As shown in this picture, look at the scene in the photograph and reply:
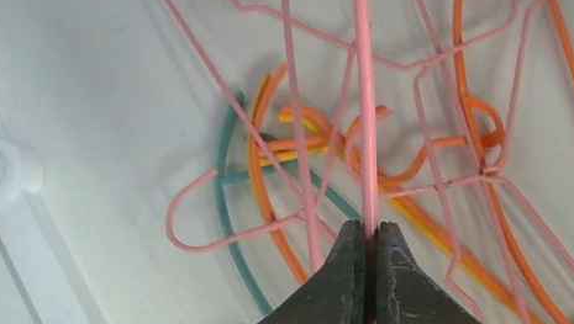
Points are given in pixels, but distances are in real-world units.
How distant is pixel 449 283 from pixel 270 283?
0.418 feet

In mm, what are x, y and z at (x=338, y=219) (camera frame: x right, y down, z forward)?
(39, 42, 385)

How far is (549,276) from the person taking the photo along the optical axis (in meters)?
0.338

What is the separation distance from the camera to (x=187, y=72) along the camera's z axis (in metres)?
0.453

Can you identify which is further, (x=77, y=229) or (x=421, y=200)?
(x=77, y=229)

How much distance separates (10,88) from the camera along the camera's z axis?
1.611ft

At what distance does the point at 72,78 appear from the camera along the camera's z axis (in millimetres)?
479

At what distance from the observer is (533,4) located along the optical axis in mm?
387

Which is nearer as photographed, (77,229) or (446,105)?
(446,105)

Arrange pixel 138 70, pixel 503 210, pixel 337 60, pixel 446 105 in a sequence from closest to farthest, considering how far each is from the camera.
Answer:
1. pixel 503 210
2. pixel 446 105
3. pixel 337 60
4. pixel 138 70

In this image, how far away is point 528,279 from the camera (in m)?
0.330

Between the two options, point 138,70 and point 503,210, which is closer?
point 503,210

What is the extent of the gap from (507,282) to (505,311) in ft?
0.063

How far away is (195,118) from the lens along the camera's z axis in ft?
1.442

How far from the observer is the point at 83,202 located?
1.459 feet

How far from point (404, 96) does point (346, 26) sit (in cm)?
7.8

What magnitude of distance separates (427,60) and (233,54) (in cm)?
15.7

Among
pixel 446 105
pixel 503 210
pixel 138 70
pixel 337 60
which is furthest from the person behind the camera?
pixel 138 70

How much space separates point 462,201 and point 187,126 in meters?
0.223

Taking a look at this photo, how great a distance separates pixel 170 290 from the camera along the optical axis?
1.336 feet

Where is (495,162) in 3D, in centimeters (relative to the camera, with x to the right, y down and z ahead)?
(14.6, 0.0, 35.4)

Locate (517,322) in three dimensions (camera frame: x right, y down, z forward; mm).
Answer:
(155, 109, 335)

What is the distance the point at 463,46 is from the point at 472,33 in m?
0.021
